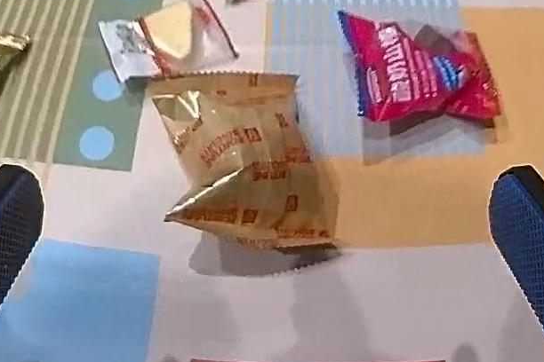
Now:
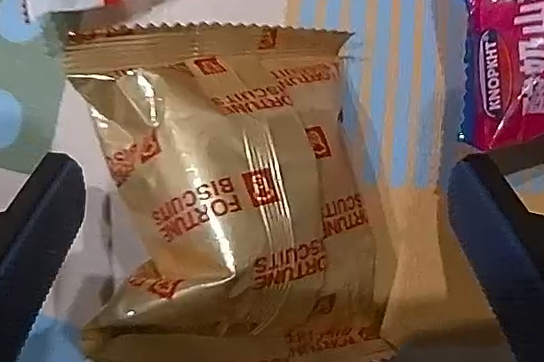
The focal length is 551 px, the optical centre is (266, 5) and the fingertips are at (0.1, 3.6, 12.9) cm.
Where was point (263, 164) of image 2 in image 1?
[253, 126]
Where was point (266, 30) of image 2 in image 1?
[252, 75]
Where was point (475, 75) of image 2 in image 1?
[365, 88]
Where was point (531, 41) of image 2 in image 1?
[393, 64]
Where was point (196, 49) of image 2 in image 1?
[216, 84]
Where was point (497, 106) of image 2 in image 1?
[379, 99]
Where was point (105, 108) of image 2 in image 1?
[170, 113]
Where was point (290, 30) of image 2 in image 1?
[265, 75]
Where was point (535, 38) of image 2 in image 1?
[395, 62]
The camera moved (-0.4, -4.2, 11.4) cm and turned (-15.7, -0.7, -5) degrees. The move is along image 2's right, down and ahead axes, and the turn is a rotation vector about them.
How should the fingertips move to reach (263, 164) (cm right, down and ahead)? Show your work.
Same point in image 1: (253, 126)
Lens distortion: small
With the camera's turn undone = (253, 126) rotated by (15.7, 0.7, 5) degrees = (256, -28)
Shift in y = -28 - 164 = -192 px
Pixels from centre = -28 - 5 = -33 px
Depth = (focal length * move down - pixels from centre * move ahead) / shift = (551 * (-4.2) - (-33) * 11.4) / (-192) = (-2314.2 - (-376.2)) / (-192) = -1938 / (-192) = 10.1 cm
Right of the camera = (x - centre x) * depth / focal length = (263 - 266) * 10.1 / 551 = -0.1 cm
Down from the camera = (y - centre y) * depth / focal length = (164 - 5) * 10.1 / 551 = 2.9 cm
Offset = (right, down, depth) - fingertips = (-0.1, 2.9, 10.1) - (0.1, 3.6, 12.9) = (-0.2, -0.7, -2.8) cm
Between the fingers? maybe
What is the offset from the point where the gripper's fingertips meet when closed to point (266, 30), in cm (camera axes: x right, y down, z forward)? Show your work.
Same point in image 1: (252, 75)
Lens distortion: small
With the camera's turn undone = (252, 75) rotated by (15.7, 0.7, 5) degrees = (259, -78)
Shift in y = -78 - 30 = -108 px
Pixels from centre = -78 - 5 = -83 px
Depth = (focal length * move down - pixels from centre * move ahead) / shift = (551 * (-4.2) - (-83) * 11.4) / (-108) = (-2314.2 - (-946.2)) / (-108) = -1368 / (-108) = 12.7 cm
Right of the camera = (x - centre x) * depth / focal length = (266 - 266) * 12.7 / 551 = 0.0 cm
Down from the camera = (y - centre y) * depth / focal length = (30 - 5) * 12.7 / 551 = 0.6 cm
Offset = (right, down, depth) - fingertips = (0.0, 0.6, 12.7) - (0.1, 3.6, 12.9) = (-0.1, -3.0, -0.2) cm
Between the fingers? no
